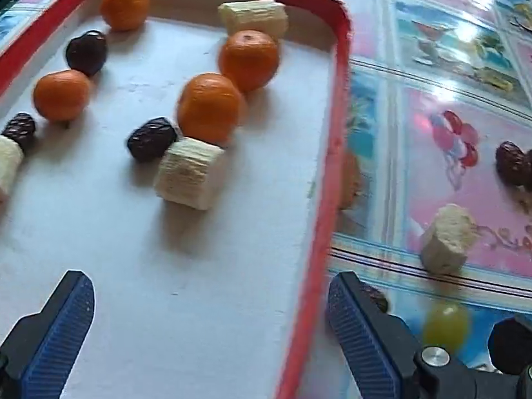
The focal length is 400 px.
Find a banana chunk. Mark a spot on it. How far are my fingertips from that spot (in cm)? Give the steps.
Where the fingertips would meet: at (210, 275), depth ~ 13.1 cm
Banana chunk: at (191, 167), depth ~ 16.7 cm
Forward = object depth - fingertip depth = 16.7 - 13.1 = 3.6 cm
Right of the fingertips ~ -0.8 cm
Down from the fingertips ~ -3.6 cm
Distance = sqrt(forward**2 + right**2 + down**2) = sqrt(3.6**2 + (-0.8)**2 + (-3.6)**2) = 5.2 cm
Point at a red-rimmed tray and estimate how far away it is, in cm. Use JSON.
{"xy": [184, 377], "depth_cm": 14.3}
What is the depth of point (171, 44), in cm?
26.1
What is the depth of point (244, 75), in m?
0.216
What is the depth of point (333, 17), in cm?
25.9
